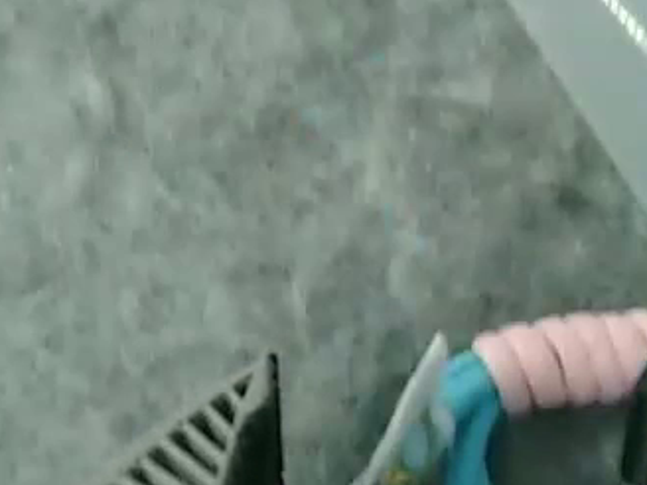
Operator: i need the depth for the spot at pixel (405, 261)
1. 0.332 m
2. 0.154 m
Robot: 2
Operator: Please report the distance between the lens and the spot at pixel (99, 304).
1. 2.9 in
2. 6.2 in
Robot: 2
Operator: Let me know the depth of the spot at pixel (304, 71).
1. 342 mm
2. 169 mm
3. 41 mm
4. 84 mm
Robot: 2
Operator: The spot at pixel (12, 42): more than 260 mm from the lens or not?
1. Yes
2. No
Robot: 2
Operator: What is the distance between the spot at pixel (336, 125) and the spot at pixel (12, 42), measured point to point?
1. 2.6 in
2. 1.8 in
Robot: 1
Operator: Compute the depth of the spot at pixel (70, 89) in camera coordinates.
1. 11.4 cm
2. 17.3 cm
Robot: 2
